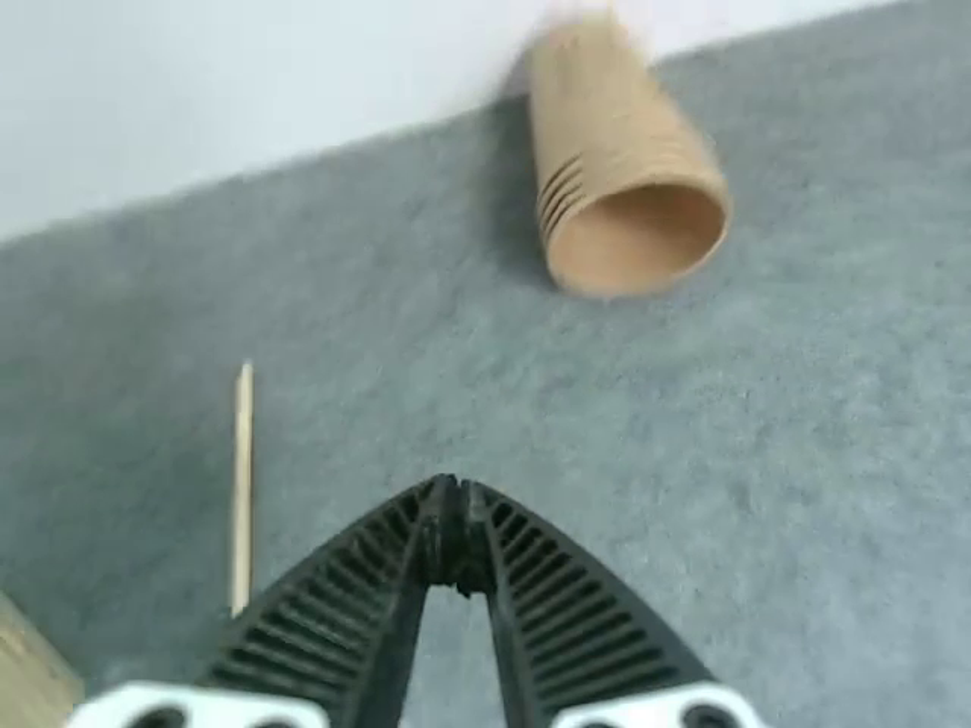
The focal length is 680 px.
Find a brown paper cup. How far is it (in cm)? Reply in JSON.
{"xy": [631, 205], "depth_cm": 31.9}
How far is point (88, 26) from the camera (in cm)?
25.8
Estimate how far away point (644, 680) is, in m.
0.08
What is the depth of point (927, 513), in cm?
27.2
